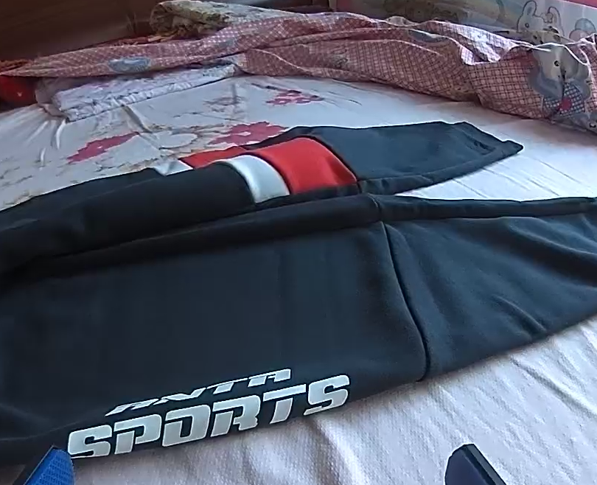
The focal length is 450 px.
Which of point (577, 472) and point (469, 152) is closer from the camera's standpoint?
point (577, 472)

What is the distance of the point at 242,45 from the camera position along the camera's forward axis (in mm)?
1142

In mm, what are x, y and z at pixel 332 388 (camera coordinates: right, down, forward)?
(18, 74, 224)

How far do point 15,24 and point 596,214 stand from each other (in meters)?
1.944

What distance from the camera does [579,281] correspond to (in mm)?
313

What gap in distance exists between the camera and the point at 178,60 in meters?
1.141

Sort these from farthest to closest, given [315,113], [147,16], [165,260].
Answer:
[147,16]
[315,113]
[165,260]

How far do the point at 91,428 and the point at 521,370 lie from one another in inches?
9.83

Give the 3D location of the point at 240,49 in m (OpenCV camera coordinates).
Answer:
(-0.143, -0.525, 1.138)

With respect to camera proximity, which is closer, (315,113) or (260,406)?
(260,406)

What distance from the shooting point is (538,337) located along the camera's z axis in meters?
0.267

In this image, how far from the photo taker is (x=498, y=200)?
16.11 inches

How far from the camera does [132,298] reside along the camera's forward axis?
304 mm

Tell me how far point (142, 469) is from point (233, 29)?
49.64 inches

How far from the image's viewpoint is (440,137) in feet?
1.910

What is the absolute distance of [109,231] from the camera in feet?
1.094

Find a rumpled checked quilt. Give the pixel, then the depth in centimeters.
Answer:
[409,51], 87.5 centimeters

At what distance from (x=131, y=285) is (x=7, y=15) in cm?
177.0
